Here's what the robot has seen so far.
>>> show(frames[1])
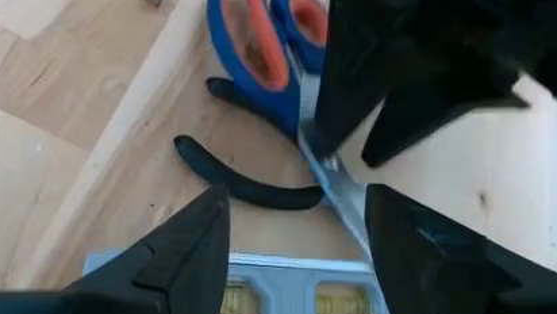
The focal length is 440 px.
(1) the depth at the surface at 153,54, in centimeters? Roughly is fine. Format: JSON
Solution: {"answer_cm": 21}
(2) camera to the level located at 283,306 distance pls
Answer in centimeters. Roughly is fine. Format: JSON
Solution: {"answer_cm": 19}
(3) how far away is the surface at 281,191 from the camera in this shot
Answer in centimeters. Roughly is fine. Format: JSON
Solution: {"answer_cm": 21}
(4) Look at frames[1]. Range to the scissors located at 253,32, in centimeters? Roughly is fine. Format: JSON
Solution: {"answer_cm": 24}
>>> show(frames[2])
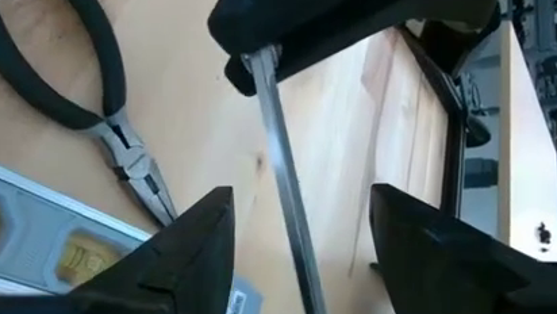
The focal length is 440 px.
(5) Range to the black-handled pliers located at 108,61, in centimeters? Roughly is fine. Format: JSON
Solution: {"answer_cm": 20}
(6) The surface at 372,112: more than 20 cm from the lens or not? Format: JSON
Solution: {"answer": true}
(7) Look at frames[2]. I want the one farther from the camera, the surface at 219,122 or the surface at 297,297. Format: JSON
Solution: {"answer": "surface at 297,297"}
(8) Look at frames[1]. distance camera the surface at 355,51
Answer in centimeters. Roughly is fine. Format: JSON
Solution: {"answer_cm": 18}
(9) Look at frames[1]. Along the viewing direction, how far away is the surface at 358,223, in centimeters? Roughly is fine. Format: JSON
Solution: {"answer_cm": 22}
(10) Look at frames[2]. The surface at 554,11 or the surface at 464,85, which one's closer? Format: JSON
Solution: {"answer": "surface at 464,85"}
